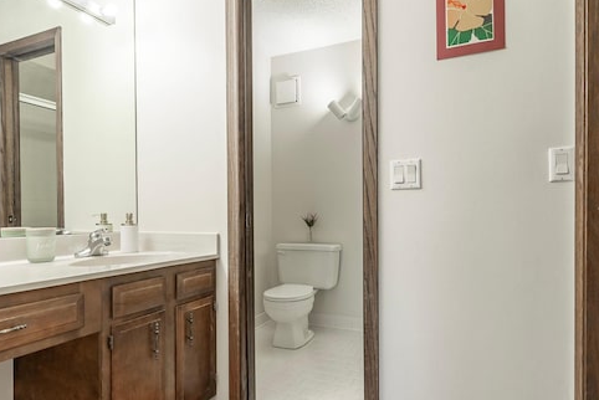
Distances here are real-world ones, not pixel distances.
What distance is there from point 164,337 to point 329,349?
45.9 inches

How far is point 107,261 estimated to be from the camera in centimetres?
186

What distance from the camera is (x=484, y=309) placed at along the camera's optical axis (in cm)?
137

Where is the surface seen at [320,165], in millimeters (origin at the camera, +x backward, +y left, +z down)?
(-2404, -130, -209)

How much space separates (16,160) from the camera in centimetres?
173

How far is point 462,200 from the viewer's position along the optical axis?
4.66 ft

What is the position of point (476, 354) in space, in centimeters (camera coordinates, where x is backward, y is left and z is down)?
(-137, -65, 57)

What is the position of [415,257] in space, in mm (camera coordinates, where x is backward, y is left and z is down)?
(-1488, -458, 229)

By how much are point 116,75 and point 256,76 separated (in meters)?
0.79

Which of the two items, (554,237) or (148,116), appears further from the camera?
(148,116)

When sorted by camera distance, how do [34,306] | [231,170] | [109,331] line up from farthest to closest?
1. [231,170]
2. [109,331]
3. [34,306]

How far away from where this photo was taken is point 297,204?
7.96 ft

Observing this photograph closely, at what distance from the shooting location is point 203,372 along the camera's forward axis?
181 cm

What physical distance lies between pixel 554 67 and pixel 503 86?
0.52ft

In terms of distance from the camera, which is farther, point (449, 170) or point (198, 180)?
point (198, 180)

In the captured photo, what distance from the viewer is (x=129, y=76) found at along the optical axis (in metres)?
2.18

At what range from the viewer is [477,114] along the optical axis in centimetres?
141

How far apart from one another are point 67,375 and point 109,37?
1.72m

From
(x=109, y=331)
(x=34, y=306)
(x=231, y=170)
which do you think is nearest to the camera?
(x=34, y=306)

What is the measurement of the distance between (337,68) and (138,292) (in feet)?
5.44

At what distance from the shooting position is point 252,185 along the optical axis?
1975 millimetres

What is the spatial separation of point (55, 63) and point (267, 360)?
1979mm

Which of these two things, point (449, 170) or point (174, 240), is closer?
point (449, 170)
